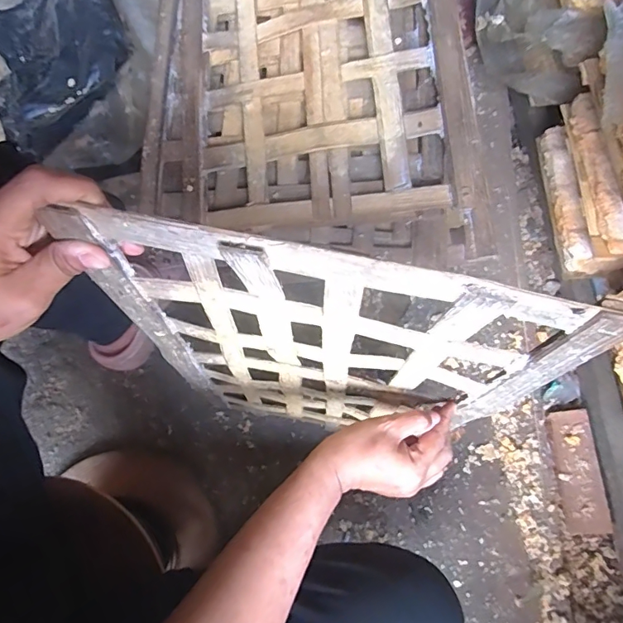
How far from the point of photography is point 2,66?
0.923 metres

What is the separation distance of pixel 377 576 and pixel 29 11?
1148mm

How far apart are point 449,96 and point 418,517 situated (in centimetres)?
57.8

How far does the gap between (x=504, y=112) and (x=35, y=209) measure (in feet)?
2.787

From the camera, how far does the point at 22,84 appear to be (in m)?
0.824

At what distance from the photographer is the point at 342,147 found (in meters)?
0.540

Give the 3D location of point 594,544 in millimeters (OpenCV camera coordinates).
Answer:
(418, 345, 675)

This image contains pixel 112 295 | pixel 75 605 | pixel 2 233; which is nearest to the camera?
pixel 2 233

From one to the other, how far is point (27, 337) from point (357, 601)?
2.205 ft

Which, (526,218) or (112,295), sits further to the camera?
(526,218)

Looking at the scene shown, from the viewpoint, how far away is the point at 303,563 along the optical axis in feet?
1.223

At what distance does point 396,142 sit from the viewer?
52.9cm

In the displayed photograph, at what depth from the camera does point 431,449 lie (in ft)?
1.354

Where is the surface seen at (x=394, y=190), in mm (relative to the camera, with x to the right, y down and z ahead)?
(92, -134, 522)

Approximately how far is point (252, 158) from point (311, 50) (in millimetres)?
154

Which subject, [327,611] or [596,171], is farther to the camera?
[596,171]

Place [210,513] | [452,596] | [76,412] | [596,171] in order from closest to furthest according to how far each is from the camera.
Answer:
[452,596] < [596,171] < [210,513] < [76,412]

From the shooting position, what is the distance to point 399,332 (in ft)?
1.064

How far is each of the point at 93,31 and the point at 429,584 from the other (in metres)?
0.955

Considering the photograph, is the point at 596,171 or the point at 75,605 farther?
the point at 596,171

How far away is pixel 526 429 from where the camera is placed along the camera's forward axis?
70.4 centimetres

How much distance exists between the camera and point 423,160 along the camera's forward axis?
0.547 meters

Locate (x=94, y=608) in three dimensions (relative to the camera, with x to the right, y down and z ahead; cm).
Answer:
(-19.8, 27.2, 42.2)
